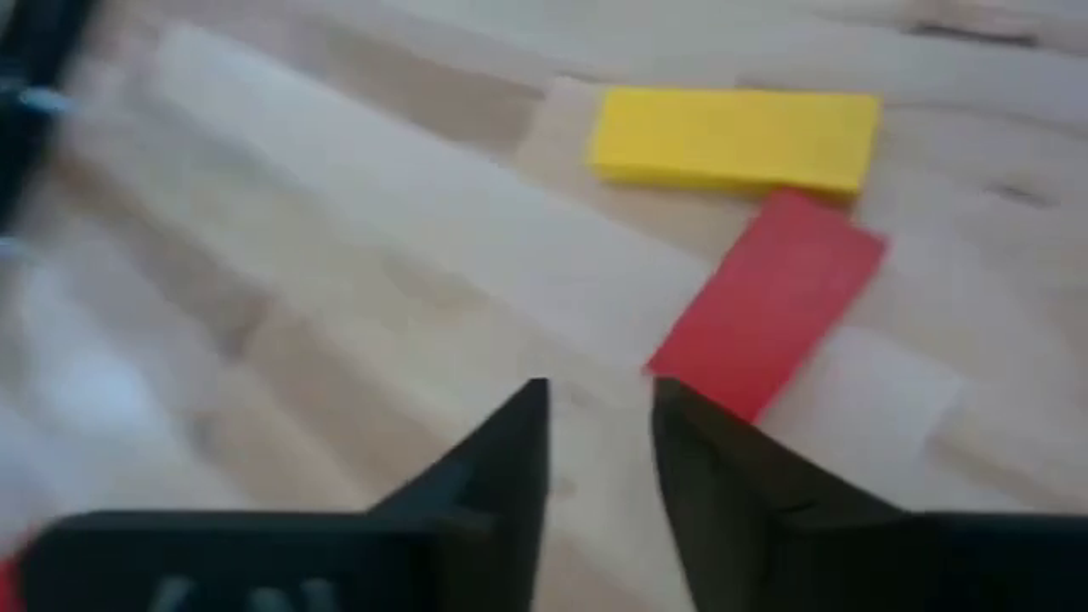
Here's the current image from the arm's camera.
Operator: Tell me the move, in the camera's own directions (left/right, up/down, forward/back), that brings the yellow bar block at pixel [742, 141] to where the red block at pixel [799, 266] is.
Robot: 1.1 centimetres right, then 3.5 centimetres down, then 1.1 centimetres back
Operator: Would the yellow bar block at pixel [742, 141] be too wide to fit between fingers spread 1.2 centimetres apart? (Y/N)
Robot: Y
